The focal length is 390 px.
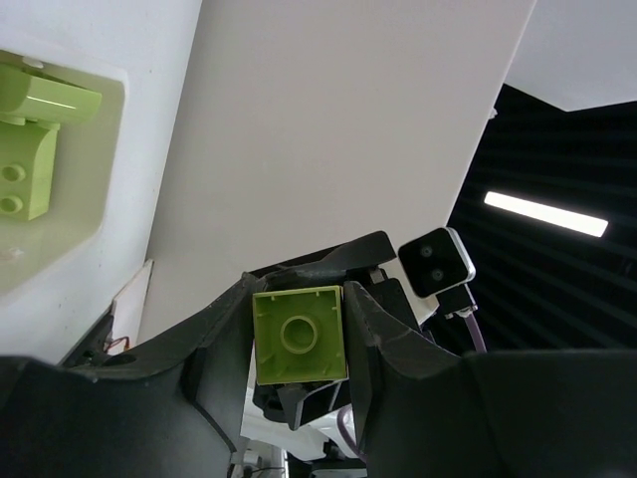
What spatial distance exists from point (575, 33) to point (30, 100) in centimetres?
101.3

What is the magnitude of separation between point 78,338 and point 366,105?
22.02 inches

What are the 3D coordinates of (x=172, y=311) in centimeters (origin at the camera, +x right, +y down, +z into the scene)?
(-28.4, 12.8, 74.4)

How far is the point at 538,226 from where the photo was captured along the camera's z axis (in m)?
2.634

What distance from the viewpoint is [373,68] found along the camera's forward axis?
0.671 meters

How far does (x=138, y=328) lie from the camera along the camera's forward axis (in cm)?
74.5

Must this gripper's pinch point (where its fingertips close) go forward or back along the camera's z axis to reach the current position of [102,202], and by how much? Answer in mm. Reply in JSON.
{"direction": "forward", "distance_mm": 77}

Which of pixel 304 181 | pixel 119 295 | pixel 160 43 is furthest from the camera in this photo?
pixel 304 181

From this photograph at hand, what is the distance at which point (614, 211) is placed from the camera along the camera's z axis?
2182 millimetres

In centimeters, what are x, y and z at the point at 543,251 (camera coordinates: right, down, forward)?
(147.4, 4.5, 255.1)

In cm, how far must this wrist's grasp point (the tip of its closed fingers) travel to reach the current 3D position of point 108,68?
14.1

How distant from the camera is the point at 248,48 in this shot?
0.633m

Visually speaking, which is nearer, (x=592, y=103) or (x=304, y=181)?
(x=304, y=181)

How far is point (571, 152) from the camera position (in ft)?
8.119

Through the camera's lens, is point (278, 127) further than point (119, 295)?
Yes

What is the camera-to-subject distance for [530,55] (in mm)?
929

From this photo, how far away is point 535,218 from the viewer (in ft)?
8.655

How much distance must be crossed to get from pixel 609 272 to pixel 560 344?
547mm

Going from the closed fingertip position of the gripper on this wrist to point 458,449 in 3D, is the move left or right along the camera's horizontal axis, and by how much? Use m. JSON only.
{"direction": "right", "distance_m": 0.021}

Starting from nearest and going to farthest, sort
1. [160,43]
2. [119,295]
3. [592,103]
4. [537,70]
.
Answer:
[160,43] → [119,295] → [537,70] → [592,103]

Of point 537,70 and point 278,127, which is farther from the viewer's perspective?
point 537,70

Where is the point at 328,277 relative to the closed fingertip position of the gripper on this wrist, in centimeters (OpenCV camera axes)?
(1.0, 0.1, 5.9)

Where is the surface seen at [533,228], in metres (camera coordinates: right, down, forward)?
(1.476, -0.111, 2.674)

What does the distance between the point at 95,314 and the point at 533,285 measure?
2.753 meters

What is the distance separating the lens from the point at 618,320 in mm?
2105

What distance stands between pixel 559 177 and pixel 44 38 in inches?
113.73

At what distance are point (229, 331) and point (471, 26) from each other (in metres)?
0.760
